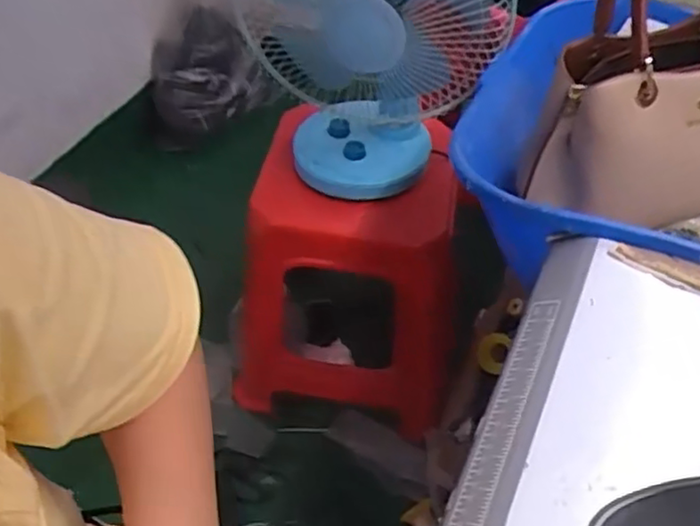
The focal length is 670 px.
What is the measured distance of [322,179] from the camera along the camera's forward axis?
38.48 inches

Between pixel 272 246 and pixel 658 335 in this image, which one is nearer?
pixel 658 335

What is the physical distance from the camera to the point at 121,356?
307 millimetres

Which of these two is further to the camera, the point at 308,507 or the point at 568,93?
the point at 308,507

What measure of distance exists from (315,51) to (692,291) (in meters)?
0.56

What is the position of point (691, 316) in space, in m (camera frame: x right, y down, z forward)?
(0.267, 0.041, 0.522)

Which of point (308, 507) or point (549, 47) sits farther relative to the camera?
point (308, 507)

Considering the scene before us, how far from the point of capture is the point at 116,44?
4.446 ft

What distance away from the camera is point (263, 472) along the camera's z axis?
125.6 centimetres

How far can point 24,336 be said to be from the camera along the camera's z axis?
0.25 meters

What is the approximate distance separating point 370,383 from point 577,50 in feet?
2.32

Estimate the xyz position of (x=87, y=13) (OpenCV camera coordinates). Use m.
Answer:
(-0.503, -0.477, 1.283)

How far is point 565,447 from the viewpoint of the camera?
449 millimetres

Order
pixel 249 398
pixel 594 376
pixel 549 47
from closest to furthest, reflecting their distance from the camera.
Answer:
pixel 594 376, pixel 549 47, pixel 249 398

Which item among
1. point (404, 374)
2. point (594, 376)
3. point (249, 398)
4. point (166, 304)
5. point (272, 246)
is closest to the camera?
point (166, 304)

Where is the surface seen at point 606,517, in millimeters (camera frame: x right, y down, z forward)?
(162, 160, 421)

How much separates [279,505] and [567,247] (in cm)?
85.3

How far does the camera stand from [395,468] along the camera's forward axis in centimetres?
123.4

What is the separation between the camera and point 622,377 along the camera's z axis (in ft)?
1.61

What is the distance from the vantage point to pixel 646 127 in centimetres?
64.5

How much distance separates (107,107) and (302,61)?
2.777 feet

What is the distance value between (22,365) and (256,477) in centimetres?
105.7

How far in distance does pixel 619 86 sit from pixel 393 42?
0.27 meters
